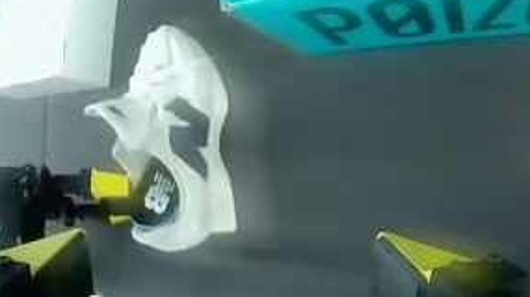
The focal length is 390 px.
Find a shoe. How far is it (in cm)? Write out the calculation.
Pixel: (168, 121)
Edge pixels: (118, 159), (226, 118)
Size in pixels = √((226 - 118)² + (159 - 118)²) = 116 px
Physical size ≈ 14.1 cm
Distance = focal length × physical size / size in pixels = 390 × 14.1 / 116 = 47.4 cm
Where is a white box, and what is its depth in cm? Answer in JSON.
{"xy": [56, 4], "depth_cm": 60.7}
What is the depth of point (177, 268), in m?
0.513
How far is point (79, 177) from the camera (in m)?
0.387
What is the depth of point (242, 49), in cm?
49.3
